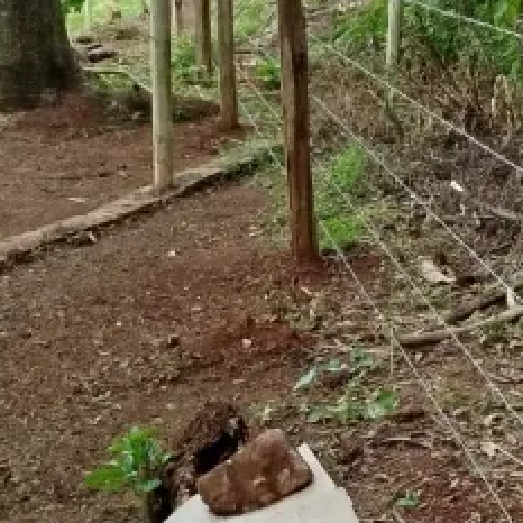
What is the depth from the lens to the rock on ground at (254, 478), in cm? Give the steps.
Opposite edges: (209, 511), (297, 449)
True size across the line of sight ≈ 26.6 cm
Size in pixels = √((297 − 209)² + (511 − 449)²) = 108 px
Focal length ≈ 1310 px
Depth = focal length × true size ÷ size in pixels = 1310 × 26.6 ÷ 108 = 322.6 cm
